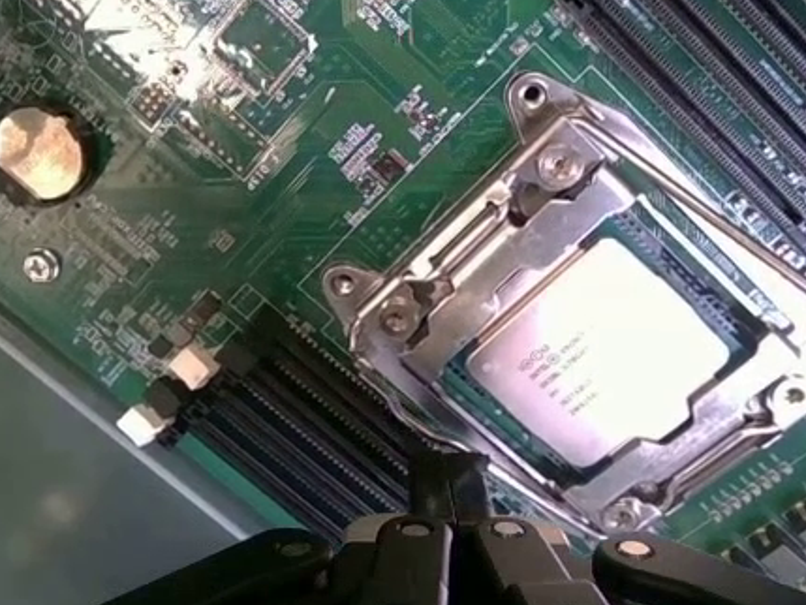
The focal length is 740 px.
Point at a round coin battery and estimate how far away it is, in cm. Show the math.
Location: (38, 153)
Edges: (6, 116), (76, 186)
Span in the image = sqrt((76 - 6)**2 + (186 - 116)**2) = 99 px
Physical span ~ 2.0 cm
Depth = focal length * physical span / span in the image = 740 * 2.0 / 99 = 14.9 cm
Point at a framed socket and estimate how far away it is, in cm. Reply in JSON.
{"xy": [613, 352], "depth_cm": 15.3}
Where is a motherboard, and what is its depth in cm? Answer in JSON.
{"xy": [164, 34], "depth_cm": 14.9}
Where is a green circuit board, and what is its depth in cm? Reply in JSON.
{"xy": [350, 15], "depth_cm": 14.4}
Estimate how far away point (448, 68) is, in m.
0.145
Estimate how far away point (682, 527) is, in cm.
17.4
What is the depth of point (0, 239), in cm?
17.0
